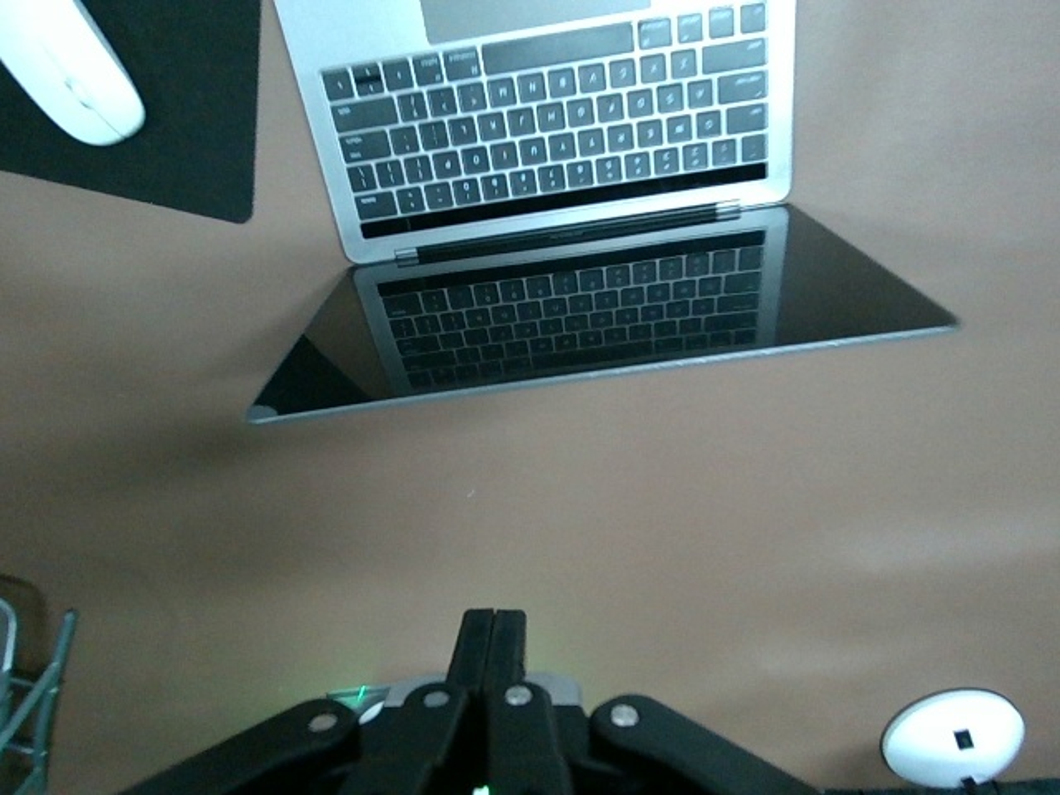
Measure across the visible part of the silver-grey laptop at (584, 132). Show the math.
True size ≈ 30.4 cm
Edges: (313, 132), (790, 132)
Size in pixels = 790 − 313 = 477 px
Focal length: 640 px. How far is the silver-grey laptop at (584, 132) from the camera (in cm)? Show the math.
Distance from the camera = focal length × true size ÷ size in pixels = 640 × 30.4 ÷ 477 = 40.8 cm
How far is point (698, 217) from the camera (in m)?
0.433
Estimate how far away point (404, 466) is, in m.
0.521
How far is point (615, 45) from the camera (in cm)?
38.5
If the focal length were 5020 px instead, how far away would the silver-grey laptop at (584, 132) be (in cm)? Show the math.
Distance from the camera = focal length × true size ÷ size in pixels = 5020 × 30.4 ÷ 477 = 319.9 cm
